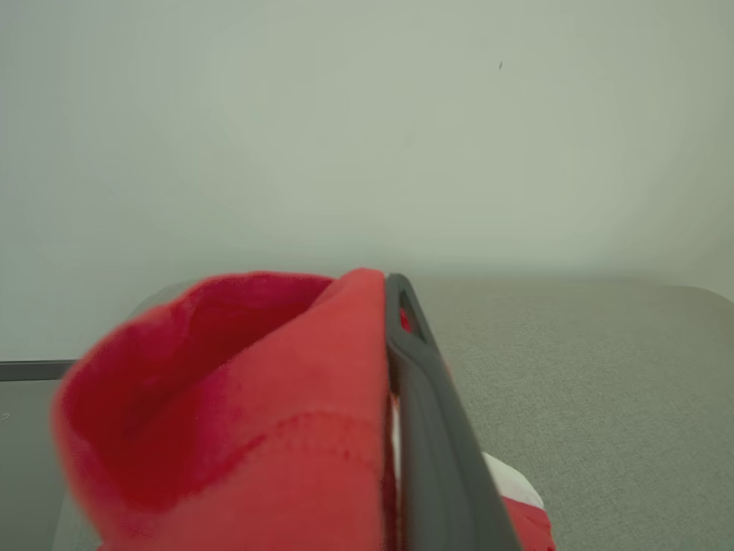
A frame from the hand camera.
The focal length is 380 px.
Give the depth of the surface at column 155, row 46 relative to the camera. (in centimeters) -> Roughly 31.5 centimeters.
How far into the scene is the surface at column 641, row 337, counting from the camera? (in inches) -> I'd say 18.8 inches.
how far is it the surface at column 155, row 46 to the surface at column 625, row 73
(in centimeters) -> They're about 46.1 centimeters apart.
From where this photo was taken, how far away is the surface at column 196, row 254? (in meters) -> Close to 0.483 meters.
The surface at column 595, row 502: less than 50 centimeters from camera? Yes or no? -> Yes.
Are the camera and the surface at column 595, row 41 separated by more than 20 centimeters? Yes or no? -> Yes.
